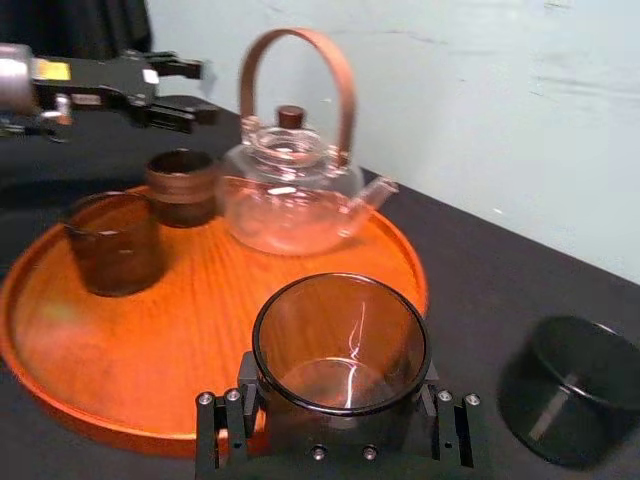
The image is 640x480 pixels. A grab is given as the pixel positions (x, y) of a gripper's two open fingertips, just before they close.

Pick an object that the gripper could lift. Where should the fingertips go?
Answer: [[54, 253], [171, 231]]

